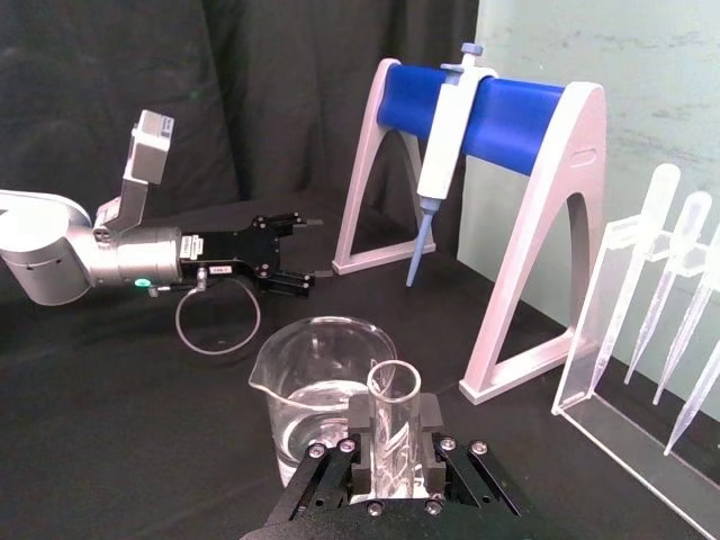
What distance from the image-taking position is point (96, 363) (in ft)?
1.53

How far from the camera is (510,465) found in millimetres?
361

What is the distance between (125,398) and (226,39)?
602mm

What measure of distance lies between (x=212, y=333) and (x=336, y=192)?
0.49 metres

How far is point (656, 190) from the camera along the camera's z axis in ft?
0.95

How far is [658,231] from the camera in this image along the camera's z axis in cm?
30.3

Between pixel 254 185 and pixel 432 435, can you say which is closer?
pixel 432 435

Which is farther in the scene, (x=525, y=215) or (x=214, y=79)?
(x=214, y=79)

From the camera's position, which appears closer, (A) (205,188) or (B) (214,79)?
(B) (214,79)

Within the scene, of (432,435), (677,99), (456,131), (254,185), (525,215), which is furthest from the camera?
(254,185)

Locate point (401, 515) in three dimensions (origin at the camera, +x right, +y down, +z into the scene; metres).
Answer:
(0.009, 0.055, 0.099)

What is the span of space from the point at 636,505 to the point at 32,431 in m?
0.51

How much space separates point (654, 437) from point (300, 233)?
0.55m

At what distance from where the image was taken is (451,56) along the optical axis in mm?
835

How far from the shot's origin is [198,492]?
341 millimetres

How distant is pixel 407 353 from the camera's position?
484mm

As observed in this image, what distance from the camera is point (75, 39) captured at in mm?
644

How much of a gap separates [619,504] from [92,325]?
22.10 inches

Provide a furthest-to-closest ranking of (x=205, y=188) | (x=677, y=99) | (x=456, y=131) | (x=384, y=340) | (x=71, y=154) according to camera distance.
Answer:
1. (x=205, y=188)
2. (x=71, y=154)
3. (x=677, y=99)
4. (x=456, y=131)
5. (x=384, y=340)

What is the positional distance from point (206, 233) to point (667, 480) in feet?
1.51

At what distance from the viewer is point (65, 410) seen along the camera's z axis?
0.41 meters

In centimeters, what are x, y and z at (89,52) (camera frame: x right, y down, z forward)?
(-40.4, -32.8, 65.7)

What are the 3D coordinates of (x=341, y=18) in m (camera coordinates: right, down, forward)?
(-0.032, -0.450, 0.784)
